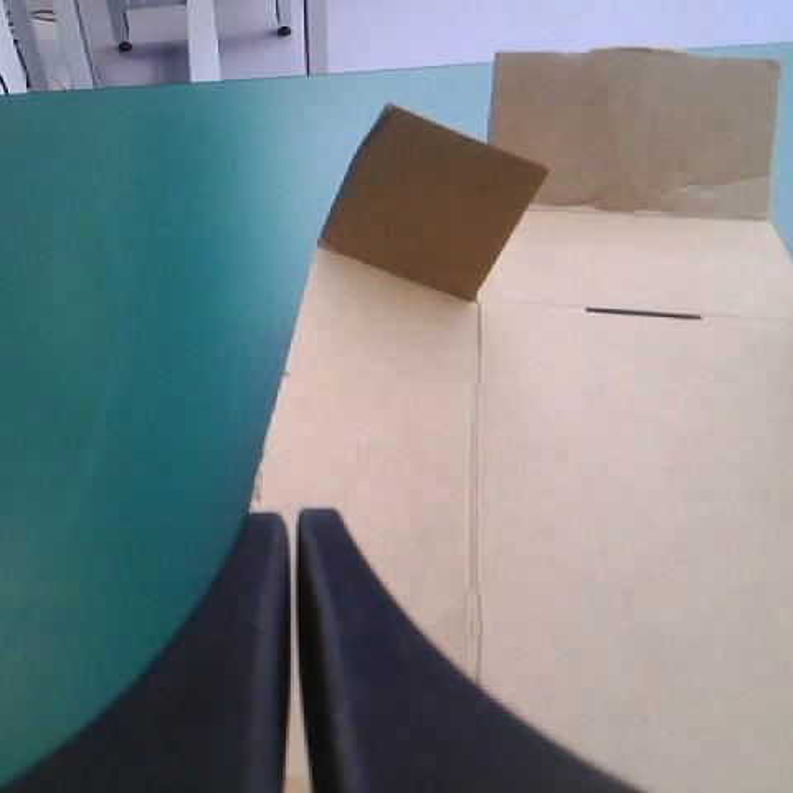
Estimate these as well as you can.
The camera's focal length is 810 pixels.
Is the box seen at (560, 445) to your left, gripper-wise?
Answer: No.
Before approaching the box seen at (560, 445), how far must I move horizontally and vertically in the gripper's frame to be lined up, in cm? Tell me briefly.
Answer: Shift 13.1 centimeters to the right and 10.5 centimeters down.
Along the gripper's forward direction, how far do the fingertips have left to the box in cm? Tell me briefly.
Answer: About 24.5 centimeters.
